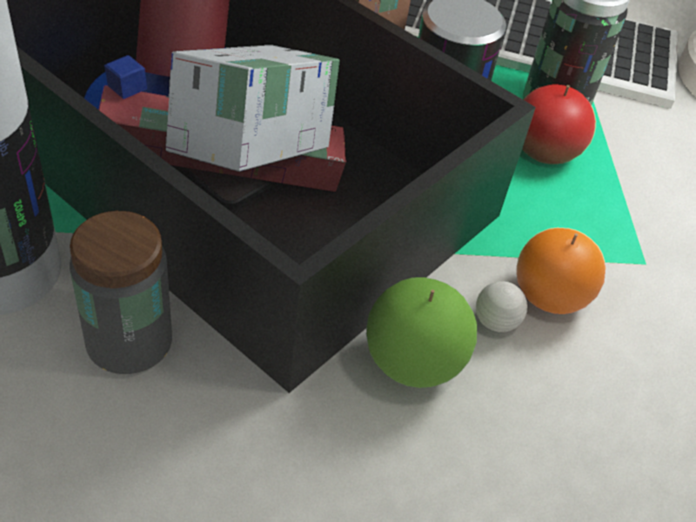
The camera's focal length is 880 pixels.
Along the camera's viewing axis, the mug at (x=178, y=30) is 72.5 cm out.
The Euclidean distance from the jar at (x=122, y=291) to the mug at (x=178, y=30) measures 27.2 cm.
A straight line from pixel (x=224, y=29) to the cube at (x=125, y=76) would be 10.9 cm long.
The z-distance from the camera to pixel (x=595, y=277) is 65.9 cm.
Measured from the camera, pixel (x=562, y=383) is 65.4 cm away.
Out of the cube at (x=125, y=76) and the box at (x=250, y=104), closest to the camera is the box.
The depth of the jar at (x=122, y=291) is 55.1 cm.
